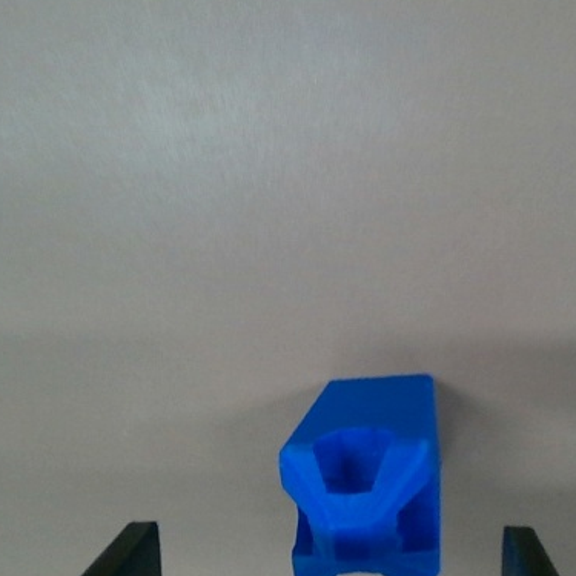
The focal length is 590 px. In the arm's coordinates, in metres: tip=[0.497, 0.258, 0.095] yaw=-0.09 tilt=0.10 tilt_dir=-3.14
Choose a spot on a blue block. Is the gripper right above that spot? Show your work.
Blue block: at (360, 463)
Going straight down, the gripper lands at: (348, 504)
Error right in the image: about 0.001 m
Error up in the image: about 0.007 m
Image right, in the arm's axes = (cos(yaw), sin(yaw)) = (cos(-0.09), sin(-0.09)) = (0.996, -0.090)
Image up, in the arm's axes = (-sin(yaw), cos(yaw)) = (0.090, 0.996)
Move = error right * image right + error up * image up = 0.001 * (0.996, -0.090) + 0.007 * (0.090, 0.996) = (0.002, 0.007) m
New position = tip + move = (0.497, 0.258) + (0.002, 0.007) = (0.499, 0.265) m
Length of the move = sqrt(0.002^2 + 0.007^2) = 0.007 m
Lined up (within 0.02 m)? 0.007 < 0.02, so yes
